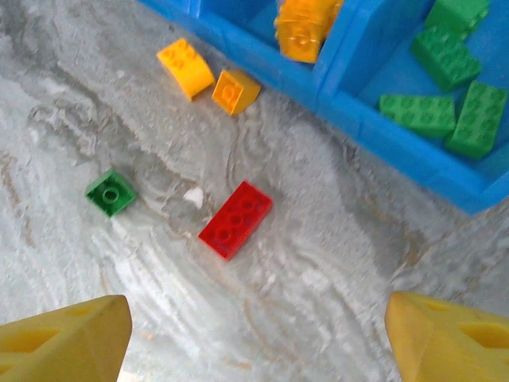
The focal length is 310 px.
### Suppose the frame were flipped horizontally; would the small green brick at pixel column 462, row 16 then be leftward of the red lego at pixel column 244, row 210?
yes

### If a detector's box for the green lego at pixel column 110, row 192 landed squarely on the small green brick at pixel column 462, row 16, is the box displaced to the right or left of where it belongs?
right

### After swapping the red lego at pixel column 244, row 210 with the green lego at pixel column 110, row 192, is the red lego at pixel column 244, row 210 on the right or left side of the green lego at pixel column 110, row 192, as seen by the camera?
left

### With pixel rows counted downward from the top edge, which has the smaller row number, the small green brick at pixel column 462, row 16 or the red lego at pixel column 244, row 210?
the small green brick

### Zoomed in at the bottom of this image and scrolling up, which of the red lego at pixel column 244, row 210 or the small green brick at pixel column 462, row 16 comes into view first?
the red lego

